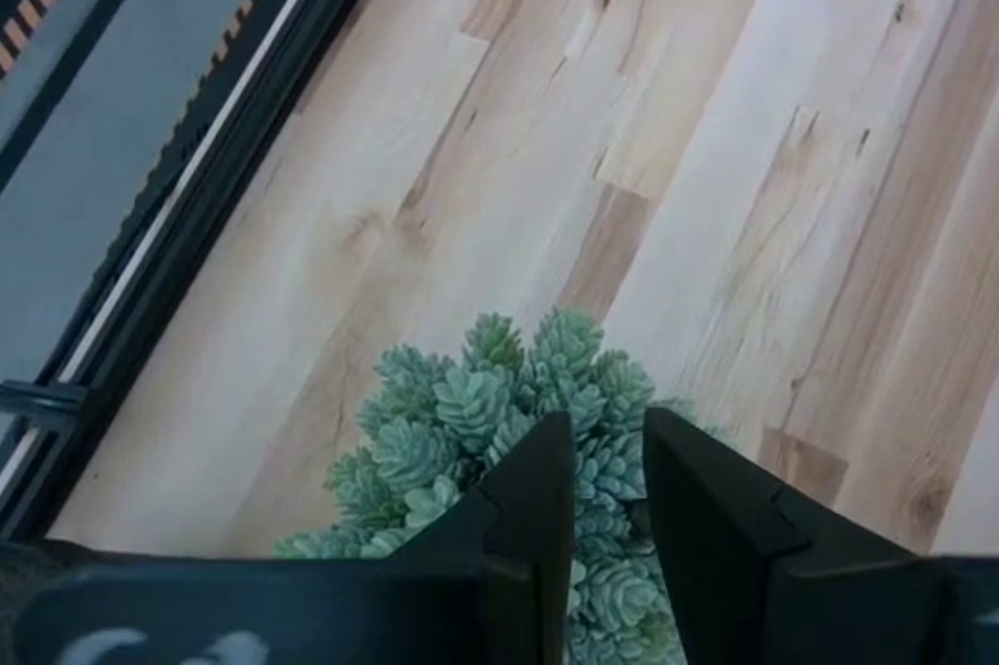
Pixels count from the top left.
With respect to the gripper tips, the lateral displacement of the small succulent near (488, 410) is 3 centimetres to the left.
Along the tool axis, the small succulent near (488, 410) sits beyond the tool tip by 6 centimetres.
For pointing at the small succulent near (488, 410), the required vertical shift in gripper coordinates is down.
